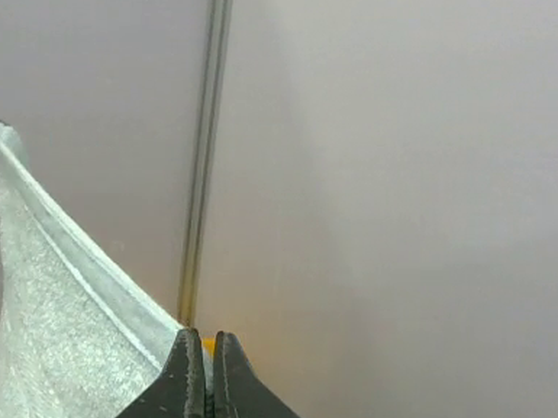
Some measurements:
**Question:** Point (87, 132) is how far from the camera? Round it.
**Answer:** roughly 37 inches

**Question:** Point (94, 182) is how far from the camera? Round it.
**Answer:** roughly 39 inches

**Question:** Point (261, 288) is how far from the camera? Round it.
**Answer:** roughly 43 inches

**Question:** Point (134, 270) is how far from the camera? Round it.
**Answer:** roughly 44 inches

